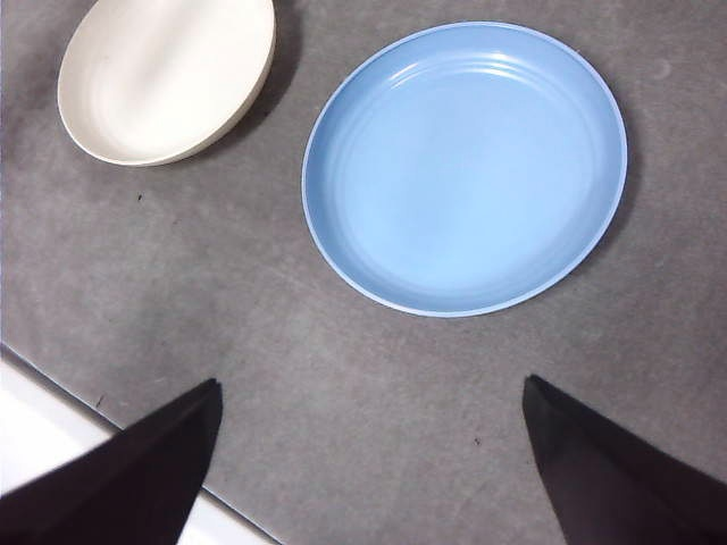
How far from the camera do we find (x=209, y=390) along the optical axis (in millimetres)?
115

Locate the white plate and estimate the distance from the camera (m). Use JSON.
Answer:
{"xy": [168, 78], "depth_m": 0.417}

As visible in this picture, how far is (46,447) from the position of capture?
36.8cm

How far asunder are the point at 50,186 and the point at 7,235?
5.5cm

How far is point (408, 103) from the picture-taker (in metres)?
0.360

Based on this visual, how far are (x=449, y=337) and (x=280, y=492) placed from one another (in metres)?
0.142

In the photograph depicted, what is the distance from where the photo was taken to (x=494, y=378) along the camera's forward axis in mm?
303

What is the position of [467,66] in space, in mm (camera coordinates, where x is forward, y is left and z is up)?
(353, -65, 141)

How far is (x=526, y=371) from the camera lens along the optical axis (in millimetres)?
299

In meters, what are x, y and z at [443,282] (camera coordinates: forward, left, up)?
(0.321, -0.045, -0.007)

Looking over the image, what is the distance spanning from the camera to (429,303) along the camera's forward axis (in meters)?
0.312

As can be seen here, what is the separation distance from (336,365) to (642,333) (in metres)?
0.181

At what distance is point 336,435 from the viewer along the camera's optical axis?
31.8cm

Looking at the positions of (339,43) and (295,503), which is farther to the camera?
(339,43)

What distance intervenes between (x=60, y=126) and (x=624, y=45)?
461 millimetres

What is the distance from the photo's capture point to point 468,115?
34.7 cm

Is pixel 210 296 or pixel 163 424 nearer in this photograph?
pixel 163 424

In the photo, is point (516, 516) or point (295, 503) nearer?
point (516, 516)

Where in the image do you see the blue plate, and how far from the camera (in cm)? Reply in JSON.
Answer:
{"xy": [467, 165], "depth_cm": 33.8}
